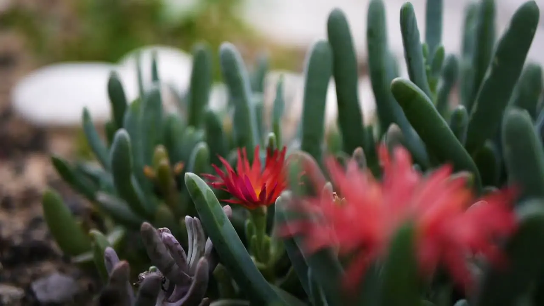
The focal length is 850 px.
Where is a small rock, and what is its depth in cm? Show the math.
Position in the image: (55, 288)
Edge pixels: (32, 290), (77, 287)
Size in pixels = √((77 - 32)² + (290 - 287)²) = 45 px
True size ≈ 1.7 cm
Depth = focal length × true size / size in pixels = 850 × 1.7 / 45 = 32.1 cm
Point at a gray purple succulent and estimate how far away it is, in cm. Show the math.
Position in the image: (166, 269)
Edge pixels: (99, 298), (231, 214)
Size in pixels = √((231 - 99)² + (298 - 214)²) = 156 px
True size ≈ 4.3 cm
Depth = focal length × true size / size in pixels = 850 × 4.3 / 156 = 23.4 cm
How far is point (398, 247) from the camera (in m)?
0.187
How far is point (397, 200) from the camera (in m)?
0.192
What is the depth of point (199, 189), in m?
0.232
